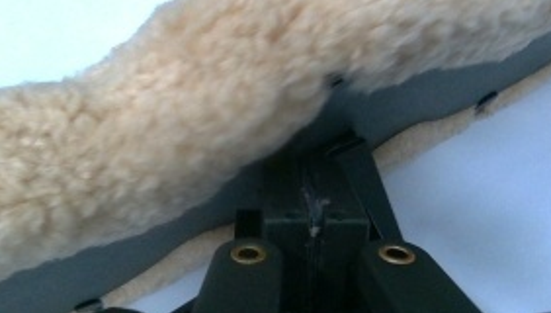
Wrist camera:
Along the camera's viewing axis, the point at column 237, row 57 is 73 millimeters out.
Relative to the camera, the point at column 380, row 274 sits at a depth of 66 millimeters.
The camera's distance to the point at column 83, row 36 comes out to 253 millimeters.
